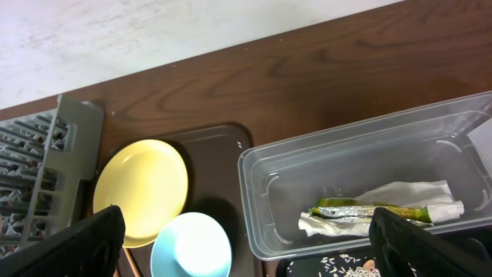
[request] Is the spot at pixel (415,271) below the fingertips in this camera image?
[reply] yes
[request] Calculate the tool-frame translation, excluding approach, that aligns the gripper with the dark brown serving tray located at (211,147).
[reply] 6.1 cm left, 13.2 cm down
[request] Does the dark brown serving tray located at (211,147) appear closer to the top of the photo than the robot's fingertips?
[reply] yes
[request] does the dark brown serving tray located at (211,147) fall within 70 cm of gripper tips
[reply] yes
